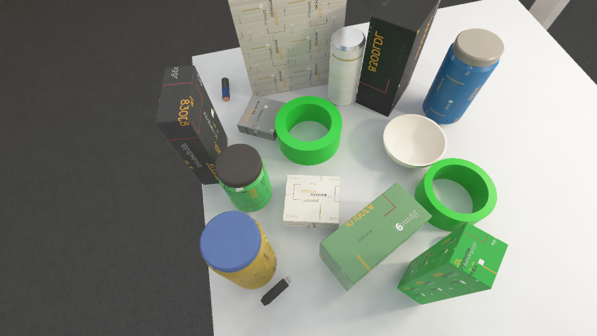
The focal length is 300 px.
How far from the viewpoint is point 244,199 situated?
426 millimetres

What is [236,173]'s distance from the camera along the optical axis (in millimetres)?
392

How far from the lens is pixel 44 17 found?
2135 millimetres

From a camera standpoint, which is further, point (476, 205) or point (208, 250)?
point (476, 205)

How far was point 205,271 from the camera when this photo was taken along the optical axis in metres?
1.271

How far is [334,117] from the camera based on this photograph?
1.632ft

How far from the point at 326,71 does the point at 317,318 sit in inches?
16.22

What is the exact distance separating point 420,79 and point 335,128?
0.231m

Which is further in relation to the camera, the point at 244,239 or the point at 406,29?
the point at 406,29

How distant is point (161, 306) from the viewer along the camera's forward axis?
1215 millimetres

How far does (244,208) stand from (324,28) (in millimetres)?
308

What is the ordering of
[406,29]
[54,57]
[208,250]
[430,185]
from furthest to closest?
[54,57]
[430,185]
[406,29]
[208,250]

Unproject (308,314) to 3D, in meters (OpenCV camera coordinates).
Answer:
(0.014, 0.196, 0.406)

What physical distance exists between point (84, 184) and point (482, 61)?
1.705m

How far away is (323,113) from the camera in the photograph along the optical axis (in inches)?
20.43

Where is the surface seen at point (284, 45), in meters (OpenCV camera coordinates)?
(-0.023, -0.200, 0.493)

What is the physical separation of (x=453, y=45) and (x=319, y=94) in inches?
9.34

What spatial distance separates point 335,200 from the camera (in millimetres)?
452

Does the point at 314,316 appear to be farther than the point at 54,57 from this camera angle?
No

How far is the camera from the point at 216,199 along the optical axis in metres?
0.492

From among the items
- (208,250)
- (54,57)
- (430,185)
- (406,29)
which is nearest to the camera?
(208,250)

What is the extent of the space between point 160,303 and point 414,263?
3.819 ft

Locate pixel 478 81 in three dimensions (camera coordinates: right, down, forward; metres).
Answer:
(0.260, -0.126, 0.439)
